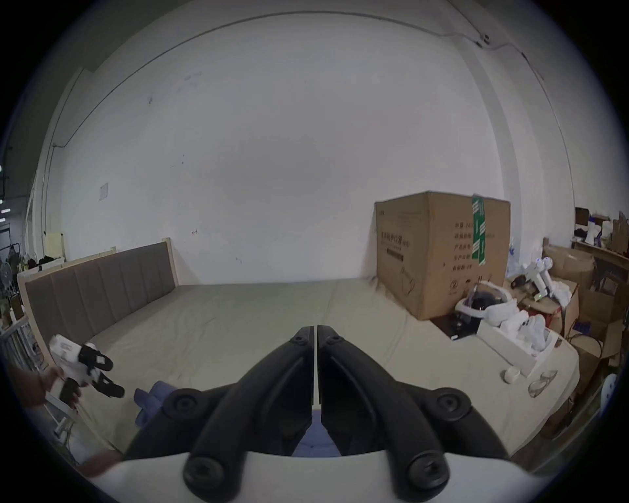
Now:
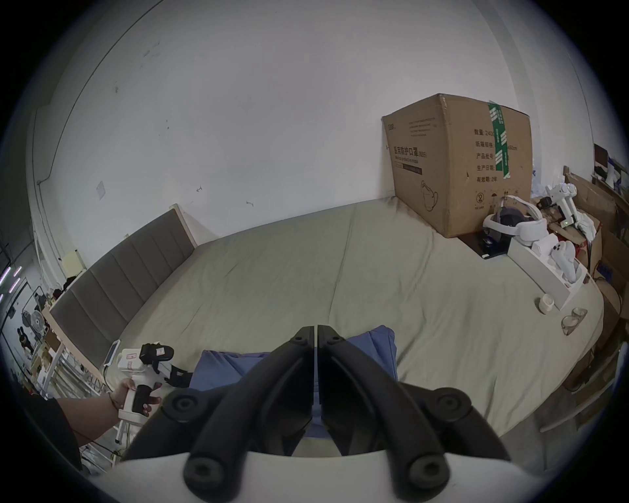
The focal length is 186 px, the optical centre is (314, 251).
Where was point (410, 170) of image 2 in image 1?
[393, 256]
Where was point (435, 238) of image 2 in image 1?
[408, 321]
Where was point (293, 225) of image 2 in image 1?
[275, 291]
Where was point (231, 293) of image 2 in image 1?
[207, 343]
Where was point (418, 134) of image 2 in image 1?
[405, 224]
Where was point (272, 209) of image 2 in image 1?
[259, 270]
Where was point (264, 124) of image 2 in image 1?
[269, 189]
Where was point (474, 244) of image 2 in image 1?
[445, 326]
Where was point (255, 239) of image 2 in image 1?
[237, 296]
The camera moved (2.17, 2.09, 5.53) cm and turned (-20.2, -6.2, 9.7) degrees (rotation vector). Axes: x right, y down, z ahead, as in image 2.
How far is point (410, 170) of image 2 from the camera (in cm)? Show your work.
Match in image 1: (393, 256)
Lens distortion: too large to triangulate
Depth by eye: about 75.0 cm
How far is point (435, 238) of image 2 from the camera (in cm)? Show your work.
Match in image 1: (408, 321)
Lens distortion: too large to triangulate
Depth by eye: about 57.7 cm
